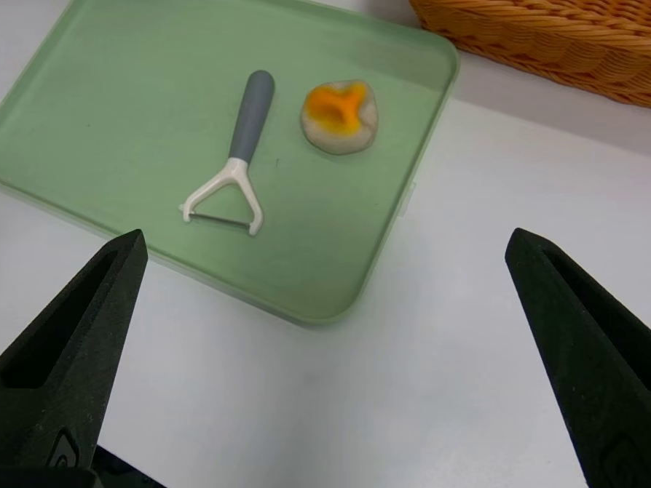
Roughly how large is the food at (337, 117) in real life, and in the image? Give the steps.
Real size ≈ 6.0 cm
Opposite edges: (300, 121), (377, 114)
Size in the image = √((377 - 300)² + (121 - 114)²) = 77 px
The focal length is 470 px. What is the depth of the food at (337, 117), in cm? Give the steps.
Depth = focal length · real size / size in the image = 470 · 6.0 / 77 = 36.6 cm
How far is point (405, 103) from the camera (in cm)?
39.2
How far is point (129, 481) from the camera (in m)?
0.342
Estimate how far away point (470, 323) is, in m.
0.333
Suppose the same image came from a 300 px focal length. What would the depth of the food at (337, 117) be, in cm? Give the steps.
Depth = focal length · real size / size in the image = 300 · 6.0 / 77 = 23.4 cm
